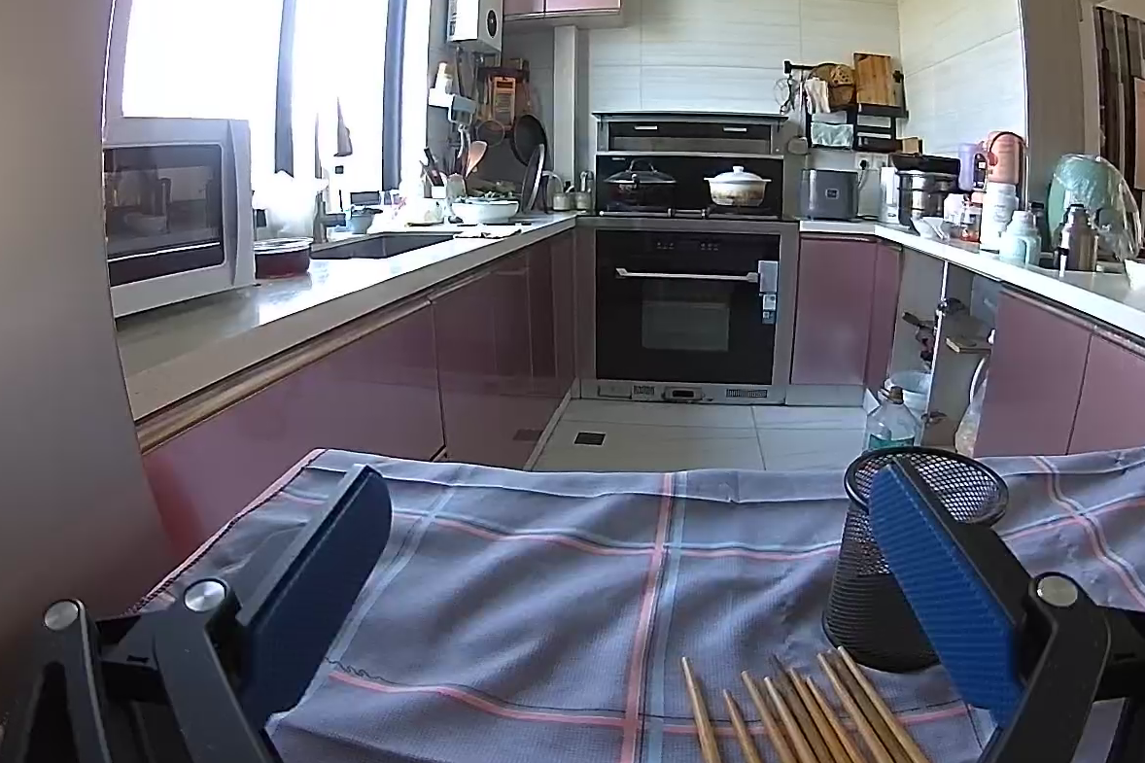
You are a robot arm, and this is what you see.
Quick one: is the oven at pixel (691, 303) under 50 cm wide?
Answer:
no
What's the depth to the oven at pixel (691, 303), in cm?
Answer:
246.4
Is the blue-grey checked cloth at pixel (491, 738) or is the microwave at pixel (178, 176) the farther one from the camera?
Answer:
microwave
In three-dimensional space, how far apart are the oven at pixel (691, 303) and the blue-grey checked cloth at pixel (491, 738), in cm?
Answer:
228.3
